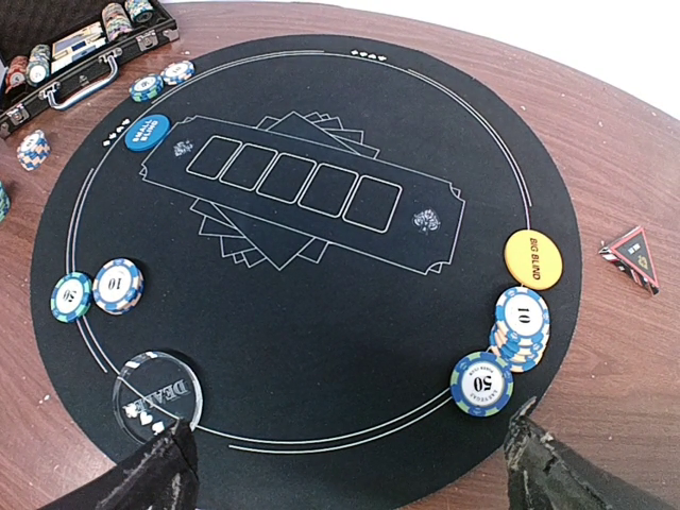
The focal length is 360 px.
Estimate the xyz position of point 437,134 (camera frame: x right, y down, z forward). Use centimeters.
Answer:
(8.3, -10.6, 30.6)

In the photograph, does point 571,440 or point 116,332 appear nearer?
point 571,440

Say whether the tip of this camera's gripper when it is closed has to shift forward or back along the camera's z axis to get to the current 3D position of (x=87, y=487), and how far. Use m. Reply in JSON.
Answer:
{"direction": "back", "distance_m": 0.041}

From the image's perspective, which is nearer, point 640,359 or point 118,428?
point 118,428

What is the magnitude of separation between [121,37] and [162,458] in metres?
0.51

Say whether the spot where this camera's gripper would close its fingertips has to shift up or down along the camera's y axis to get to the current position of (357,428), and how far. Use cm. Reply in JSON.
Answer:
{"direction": "down", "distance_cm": 4.6}

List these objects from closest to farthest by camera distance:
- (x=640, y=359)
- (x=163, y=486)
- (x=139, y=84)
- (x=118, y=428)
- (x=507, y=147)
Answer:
1. (x=163, y=486)
2. (x=118, y=428)
3. (x=640, y=359)
4. (x=507, y=147)
5. (x=139, y=84)

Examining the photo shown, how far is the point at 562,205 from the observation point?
271 millimetres

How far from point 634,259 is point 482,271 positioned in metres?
0.15

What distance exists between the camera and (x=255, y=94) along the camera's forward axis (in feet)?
1.09

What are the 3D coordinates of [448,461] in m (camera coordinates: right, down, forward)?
(0.060, 0.121, 0.180)

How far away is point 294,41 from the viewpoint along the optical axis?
38.5 cm

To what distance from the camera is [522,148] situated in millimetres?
303

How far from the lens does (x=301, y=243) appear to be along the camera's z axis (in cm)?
24.8

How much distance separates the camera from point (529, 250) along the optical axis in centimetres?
24.4

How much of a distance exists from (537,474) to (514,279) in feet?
0.60

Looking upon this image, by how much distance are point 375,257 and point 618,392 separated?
20.9cm

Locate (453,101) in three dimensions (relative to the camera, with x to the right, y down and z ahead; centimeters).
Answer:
(10.9, -15.2, 33.1)

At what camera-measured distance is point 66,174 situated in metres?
0.28

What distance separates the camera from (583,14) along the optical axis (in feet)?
1.10

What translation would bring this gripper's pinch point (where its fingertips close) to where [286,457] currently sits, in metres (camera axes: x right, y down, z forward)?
(-0.035, 0.062, 0.088)

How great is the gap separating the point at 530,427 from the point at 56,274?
1.065 ft

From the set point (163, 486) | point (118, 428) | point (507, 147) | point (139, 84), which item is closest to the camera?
point (163, 486)

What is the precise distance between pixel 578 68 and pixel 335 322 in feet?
1.63

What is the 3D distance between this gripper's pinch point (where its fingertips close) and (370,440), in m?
0.11

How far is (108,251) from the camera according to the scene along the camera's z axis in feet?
0.79

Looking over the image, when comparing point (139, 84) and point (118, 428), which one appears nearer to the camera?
point (118, 428)
